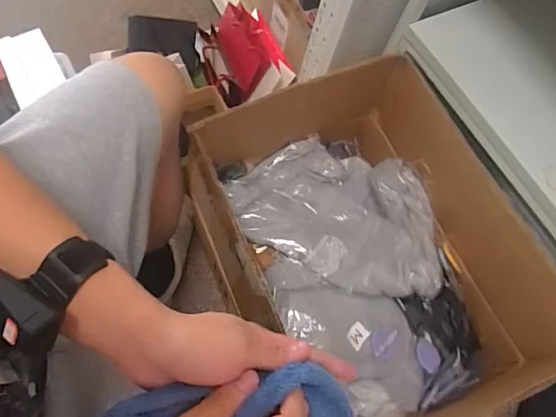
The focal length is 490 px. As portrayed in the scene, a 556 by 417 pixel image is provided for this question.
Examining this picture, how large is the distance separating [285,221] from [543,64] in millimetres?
531

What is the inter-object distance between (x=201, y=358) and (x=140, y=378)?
2.26 inches

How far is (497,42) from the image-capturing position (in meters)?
0.883

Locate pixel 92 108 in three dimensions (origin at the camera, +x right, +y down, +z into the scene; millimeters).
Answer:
(-217, -118, 538)

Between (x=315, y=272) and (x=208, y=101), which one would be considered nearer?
(x=315, y=272)

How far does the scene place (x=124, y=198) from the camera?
573mm

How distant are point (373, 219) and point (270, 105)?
30.5 centimetres

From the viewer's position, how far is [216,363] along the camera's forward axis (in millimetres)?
351

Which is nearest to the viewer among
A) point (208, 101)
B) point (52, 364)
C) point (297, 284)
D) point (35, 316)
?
point (35, 316)

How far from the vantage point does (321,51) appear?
90.4 centimetres

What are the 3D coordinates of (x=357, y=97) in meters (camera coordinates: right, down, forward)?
(0.135, -0.197, 0.854)

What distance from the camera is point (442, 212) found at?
2.955 ft

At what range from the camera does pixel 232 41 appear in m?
1.074

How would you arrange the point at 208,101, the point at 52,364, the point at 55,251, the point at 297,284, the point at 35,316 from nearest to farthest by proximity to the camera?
the point at 35,316 < the point at 55,251 < the point at 52,364 < the point at 297,284 < the point at 208,101

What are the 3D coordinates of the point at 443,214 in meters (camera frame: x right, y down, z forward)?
(0.289, 0.006, 0.902)

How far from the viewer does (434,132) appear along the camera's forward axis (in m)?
0.868

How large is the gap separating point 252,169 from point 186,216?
19.0 centimetres

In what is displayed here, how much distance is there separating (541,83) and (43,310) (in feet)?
2.923

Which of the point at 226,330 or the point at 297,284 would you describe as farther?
the point at 297,284

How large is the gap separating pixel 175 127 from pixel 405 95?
0.408 m

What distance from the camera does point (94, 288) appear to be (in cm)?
35.3

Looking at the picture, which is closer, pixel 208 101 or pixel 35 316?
pixel 35 316

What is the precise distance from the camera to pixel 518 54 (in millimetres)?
887
